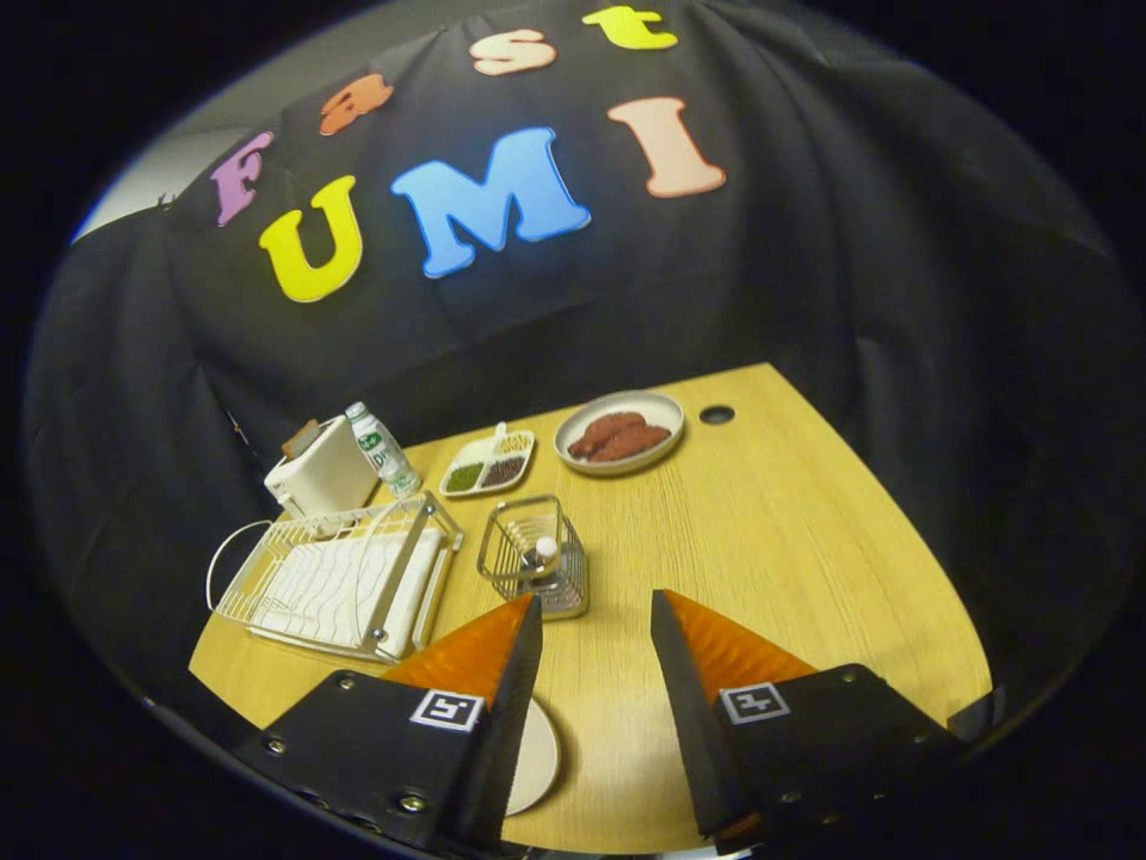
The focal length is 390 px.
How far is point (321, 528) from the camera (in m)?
0.55
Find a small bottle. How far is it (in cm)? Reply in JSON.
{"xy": [382, 452], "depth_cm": 58.5}
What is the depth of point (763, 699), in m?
0.06
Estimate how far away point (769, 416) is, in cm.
54.7
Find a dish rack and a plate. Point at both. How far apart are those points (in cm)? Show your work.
Dish rack: pixel (334, 587), depth ≈ 43.7 cm
Plate: pixel (653, 404), depth ≈ 64.0 cm
Gap across the image ≈ 56.7 cm
Depth gap = 64.0 - 43.7 = 20.3 cm
Straight-line distance = sqrt(gap across the image^2 + depth gap^2) = sqrt(56.7^2 + 20.3^2) = 60.2 cm
